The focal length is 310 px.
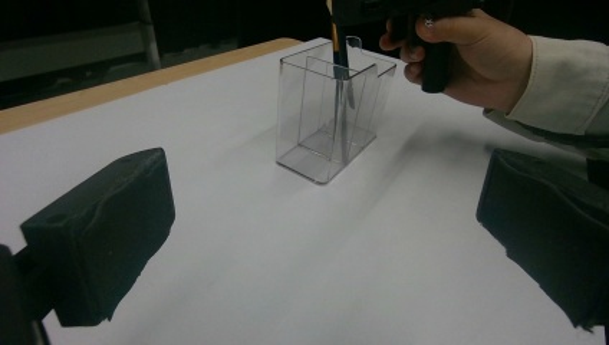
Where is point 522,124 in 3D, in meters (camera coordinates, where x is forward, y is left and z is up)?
(0.331, -0.232, 0.052)

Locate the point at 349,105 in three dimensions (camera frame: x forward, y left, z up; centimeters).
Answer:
(25.7, -3.7, 5.5)

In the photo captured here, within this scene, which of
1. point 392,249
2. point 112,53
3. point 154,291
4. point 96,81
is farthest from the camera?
point 96,81

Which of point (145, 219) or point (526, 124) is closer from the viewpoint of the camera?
point (145, 219)

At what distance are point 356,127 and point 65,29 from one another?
191.1 centimetres

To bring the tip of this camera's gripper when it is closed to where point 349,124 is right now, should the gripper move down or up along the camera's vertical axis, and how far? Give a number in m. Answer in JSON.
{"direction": "up", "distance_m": 0.038}

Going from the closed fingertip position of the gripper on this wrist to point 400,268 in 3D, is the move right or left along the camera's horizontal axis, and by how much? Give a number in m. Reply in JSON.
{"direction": "right", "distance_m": 0.065}

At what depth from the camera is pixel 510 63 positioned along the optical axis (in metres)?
0.285

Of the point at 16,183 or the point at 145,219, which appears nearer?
the point at 145,219

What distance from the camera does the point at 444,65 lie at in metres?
0.310

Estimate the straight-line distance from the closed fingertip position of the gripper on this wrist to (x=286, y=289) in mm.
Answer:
128

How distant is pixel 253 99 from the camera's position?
0.423 meters

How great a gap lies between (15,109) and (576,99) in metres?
0.611

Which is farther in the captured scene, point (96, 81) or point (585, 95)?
point (96, 81)

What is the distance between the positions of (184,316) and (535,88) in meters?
0.349

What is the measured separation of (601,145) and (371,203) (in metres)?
0.241

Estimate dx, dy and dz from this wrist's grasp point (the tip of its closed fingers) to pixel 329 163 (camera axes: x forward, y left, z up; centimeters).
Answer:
(17.1, -1.7, 0.4)

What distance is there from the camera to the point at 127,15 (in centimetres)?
174.4

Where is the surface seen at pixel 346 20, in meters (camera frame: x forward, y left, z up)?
(0.252, -0.034, 0.123)

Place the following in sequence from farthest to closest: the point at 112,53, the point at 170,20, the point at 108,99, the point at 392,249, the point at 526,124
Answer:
the point at 170,20 → the point at 112,53 → the point at 108,99 → the point at 526,124 → the point at 392,249

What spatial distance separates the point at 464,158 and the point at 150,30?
5.668ft

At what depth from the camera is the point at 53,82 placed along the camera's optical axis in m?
1.676

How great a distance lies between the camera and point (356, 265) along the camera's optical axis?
22.6 centimetres

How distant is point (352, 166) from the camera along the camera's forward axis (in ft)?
1.061

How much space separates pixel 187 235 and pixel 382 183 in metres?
0.183

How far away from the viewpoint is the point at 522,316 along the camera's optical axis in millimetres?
204

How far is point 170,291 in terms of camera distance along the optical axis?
0.648 ft
